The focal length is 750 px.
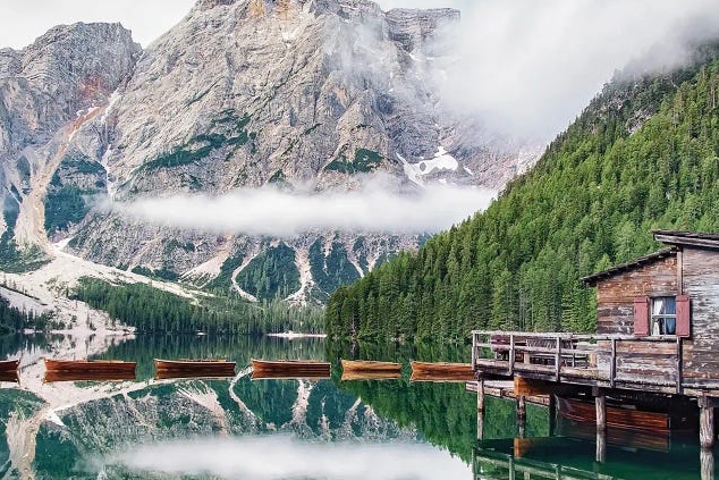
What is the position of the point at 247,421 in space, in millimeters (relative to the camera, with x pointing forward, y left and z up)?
(47436, 7102, -11529)

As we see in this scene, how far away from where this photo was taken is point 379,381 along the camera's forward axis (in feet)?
243

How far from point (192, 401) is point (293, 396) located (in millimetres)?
9037

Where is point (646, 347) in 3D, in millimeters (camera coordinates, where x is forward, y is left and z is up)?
(32884, -12402, -4658)

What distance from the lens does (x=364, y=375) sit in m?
79.5

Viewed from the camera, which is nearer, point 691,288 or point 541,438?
point 691,288

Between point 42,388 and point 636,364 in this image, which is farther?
point 42,388

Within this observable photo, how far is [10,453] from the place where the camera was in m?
35.4

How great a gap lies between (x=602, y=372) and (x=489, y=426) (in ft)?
38.2

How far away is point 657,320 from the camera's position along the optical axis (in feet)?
113

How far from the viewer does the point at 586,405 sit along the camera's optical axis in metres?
42.3

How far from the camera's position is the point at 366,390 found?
65.5 m

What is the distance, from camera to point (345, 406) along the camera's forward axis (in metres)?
55.0

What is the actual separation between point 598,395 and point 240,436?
19043mm

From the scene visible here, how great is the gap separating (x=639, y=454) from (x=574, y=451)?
2.86 metres

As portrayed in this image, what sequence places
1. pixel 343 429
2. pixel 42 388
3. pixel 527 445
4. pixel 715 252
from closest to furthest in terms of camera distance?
1. pixel 715 252
2. pixel 527 445
3. pixel 343 429
4. pixel 42 388

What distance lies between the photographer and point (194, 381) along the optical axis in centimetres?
7559

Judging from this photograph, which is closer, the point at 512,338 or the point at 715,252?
the point at 715,252

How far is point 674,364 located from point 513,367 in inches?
386

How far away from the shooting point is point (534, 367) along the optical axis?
38626 mm

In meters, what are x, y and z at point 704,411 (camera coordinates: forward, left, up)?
(30.32, -13.71, -6.81)

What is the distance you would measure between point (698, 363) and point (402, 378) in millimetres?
47828

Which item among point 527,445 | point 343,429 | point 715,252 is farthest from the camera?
point 343,429
